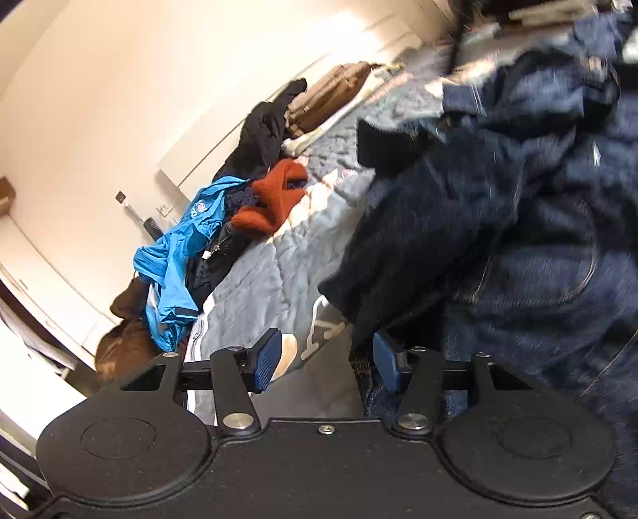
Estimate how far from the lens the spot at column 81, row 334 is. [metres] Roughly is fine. 1.33 metres
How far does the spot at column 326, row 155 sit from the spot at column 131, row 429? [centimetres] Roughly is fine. 85 centimetres
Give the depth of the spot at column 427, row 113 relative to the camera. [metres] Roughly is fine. 0.54 metres
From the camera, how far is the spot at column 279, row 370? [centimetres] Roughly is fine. 27 centimetres
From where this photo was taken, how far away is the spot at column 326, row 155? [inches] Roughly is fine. 32 inches
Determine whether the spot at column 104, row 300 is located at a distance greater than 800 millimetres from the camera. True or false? true
